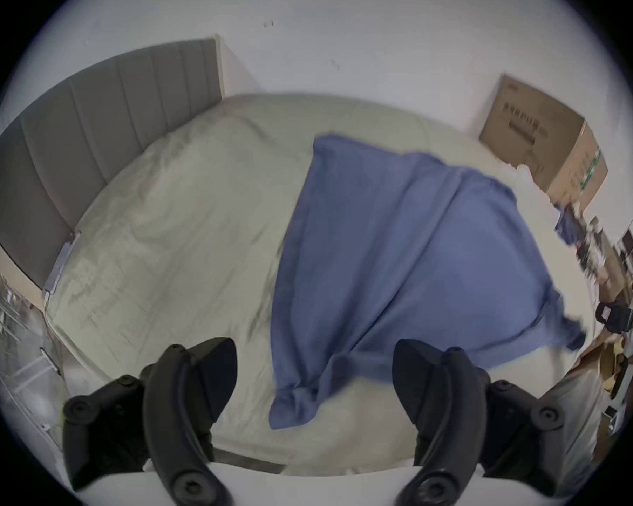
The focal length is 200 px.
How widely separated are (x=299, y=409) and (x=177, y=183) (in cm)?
39.8

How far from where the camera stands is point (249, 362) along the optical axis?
157 millimetres

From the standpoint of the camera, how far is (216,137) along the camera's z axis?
0.415m

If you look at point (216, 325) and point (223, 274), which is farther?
point (223, 274)

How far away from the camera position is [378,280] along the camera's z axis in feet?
0.708

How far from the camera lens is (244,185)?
29.7 cm

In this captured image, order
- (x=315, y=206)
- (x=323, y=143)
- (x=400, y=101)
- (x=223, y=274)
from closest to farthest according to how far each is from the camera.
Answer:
(x=223, y=274)
(x=315, y=206)
(x=323, y=143)
(x=400, y=101)

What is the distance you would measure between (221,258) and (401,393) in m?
0.217

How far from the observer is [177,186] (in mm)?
295

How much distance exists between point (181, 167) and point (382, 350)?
18.64 inches

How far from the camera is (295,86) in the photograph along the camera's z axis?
0.780 m

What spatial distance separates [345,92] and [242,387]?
1.156 meters

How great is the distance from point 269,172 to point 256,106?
51.5 centimetres

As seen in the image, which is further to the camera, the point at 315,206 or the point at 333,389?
the point at 315,206

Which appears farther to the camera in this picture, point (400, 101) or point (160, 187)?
point (400, 101)

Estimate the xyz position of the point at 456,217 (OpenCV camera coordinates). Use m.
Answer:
(0.244, -0.061, 0.288)

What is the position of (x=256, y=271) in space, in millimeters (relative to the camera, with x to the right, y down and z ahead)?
(-66, 21, 212)

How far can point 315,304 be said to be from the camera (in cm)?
19.4

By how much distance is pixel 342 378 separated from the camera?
0.166 metres

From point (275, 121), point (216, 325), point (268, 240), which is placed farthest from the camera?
point (275, 121)

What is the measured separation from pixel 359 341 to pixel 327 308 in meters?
0.046

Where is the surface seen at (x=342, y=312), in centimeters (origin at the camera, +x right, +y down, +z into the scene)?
(2.5, 5.8, 19.1)

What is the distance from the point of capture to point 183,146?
0.391m
